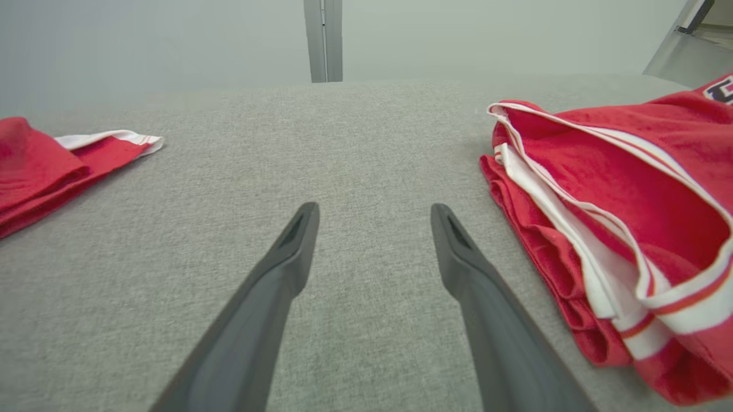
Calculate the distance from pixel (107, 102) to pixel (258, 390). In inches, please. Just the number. 15.2
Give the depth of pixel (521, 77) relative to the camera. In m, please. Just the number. 0.380
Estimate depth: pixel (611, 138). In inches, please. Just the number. 6.7
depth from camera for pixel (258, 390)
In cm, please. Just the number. 6.0
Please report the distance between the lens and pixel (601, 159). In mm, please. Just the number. 177
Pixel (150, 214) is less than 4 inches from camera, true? Nope
